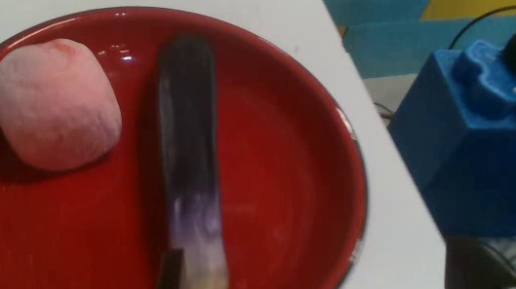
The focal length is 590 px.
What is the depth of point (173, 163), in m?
0.325
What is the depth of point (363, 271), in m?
0.341
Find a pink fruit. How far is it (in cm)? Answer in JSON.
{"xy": [53, 96], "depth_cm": 31.7}
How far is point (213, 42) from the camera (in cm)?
40.3
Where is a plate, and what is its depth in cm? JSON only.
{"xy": [42, 248], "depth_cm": 31.9}
